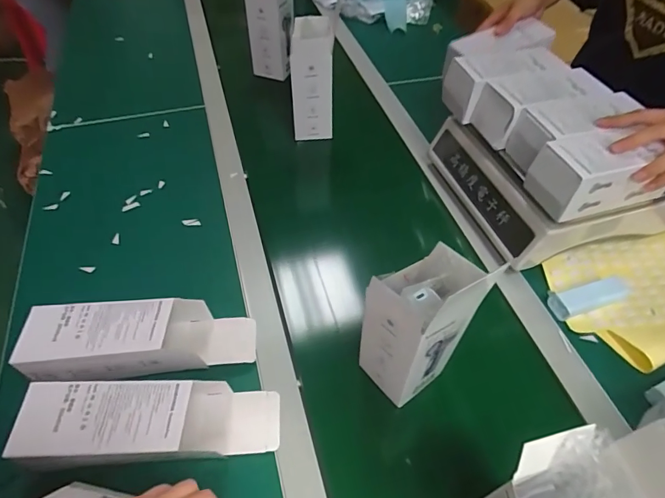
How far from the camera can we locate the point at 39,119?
1.398 meters

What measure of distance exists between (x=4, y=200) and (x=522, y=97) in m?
1.905

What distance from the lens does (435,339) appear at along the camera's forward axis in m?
0.426

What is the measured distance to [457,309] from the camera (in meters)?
0.394

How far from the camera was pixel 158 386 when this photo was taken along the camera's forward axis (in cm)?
45.3

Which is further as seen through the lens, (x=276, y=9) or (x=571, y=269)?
(x=276, y=9)

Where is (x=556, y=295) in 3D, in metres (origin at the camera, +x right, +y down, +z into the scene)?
(0.301, 0.062, 0.595)

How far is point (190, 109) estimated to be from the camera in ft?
2.968

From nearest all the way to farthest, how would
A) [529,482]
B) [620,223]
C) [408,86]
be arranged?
[529,482], [620,223], [408,86]

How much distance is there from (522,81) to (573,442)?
51.5cm

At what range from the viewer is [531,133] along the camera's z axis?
1.945ft

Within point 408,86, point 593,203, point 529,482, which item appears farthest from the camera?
point 408,86

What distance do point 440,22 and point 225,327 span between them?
1015 mm

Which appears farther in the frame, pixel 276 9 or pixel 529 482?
pixel 276 9

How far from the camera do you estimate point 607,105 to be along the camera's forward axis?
2.012 ft

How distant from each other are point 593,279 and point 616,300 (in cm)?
4.0

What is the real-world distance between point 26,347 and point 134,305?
11.4cm

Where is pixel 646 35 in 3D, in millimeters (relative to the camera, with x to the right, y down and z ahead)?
(472, -322, 665)

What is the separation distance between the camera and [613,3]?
0.732m

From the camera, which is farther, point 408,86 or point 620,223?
point 408,86

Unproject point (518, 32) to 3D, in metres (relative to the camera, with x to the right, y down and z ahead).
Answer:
(0.318, -0.371, 0.757)

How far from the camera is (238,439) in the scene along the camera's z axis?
483 mm

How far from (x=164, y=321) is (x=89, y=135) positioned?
0.544 m
